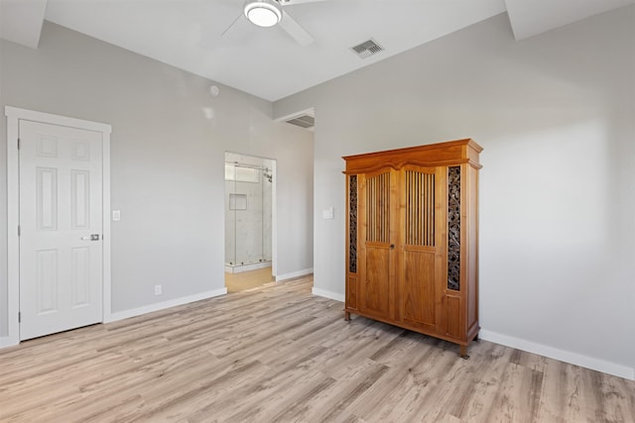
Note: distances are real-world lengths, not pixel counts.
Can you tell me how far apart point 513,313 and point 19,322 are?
4.69 metres

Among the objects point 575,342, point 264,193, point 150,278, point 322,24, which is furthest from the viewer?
point 264,193

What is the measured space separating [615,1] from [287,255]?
4.85m

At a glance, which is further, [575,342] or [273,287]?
[273,287]

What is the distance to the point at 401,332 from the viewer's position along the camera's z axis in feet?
10.1

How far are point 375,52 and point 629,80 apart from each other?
231cm

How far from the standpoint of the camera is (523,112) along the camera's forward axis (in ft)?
8.81

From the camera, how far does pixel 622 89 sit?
2.27 metres

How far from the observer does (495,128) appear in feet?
9.31

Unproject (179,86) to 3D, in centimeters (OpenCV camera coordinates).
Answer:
(-186, -168, 391)

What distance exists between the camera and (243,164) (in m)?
6.49

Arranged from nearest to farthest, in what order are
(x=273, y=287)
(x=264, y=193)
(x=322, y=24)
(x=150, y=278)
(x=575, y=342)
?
1. (x=575, y=342)
2. (x=322, y=24)
3. (x=150, y=278)
4. (x=273, y=287)
5. (x=264, y=193)

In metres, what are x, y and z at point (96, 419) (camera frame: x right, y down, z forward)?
(-1.35, 1.28, 1.79)

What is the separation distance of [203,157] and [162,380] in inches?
115

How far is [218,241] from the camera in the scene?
4.41 meters

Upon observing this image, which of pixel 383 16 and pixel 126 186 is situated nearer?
pixel 383 16

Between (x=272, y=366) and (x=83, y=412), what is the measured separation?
1.24m

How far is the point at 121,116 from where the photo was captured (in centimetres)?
342

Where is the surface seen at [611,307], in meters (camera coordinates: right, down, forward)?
(2.33, 0.76, 2.30)

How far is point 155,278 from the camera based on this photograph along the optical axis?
12.1 feet

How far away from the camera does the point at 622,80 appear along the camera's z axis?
89.5 inches

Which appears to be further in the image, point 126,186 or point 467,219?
point 126,186

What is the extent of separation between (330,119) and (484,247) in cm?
263
